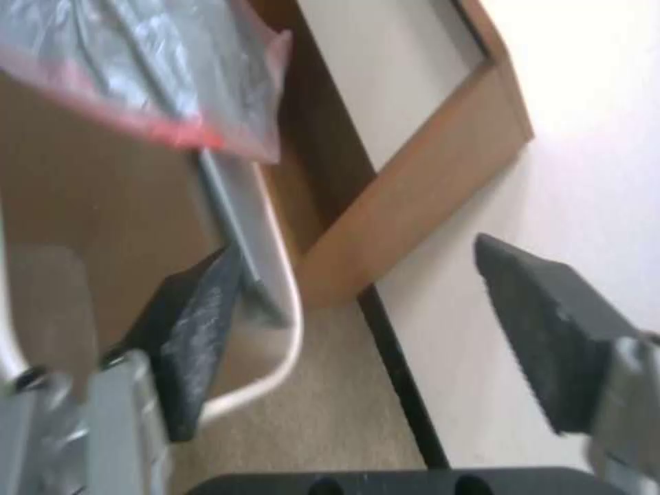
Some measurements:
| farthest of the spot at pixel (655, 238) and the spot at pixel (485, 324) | The spot at pixel (485, 324) |
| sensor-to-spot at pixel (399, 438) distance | 70.7 cm |
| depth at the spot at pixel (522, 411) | 62.1 cm |
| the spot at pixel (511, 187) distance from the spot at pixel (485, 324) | 20.5 cm |
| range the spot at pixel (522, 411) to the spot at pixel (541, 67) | 47.5 cm |
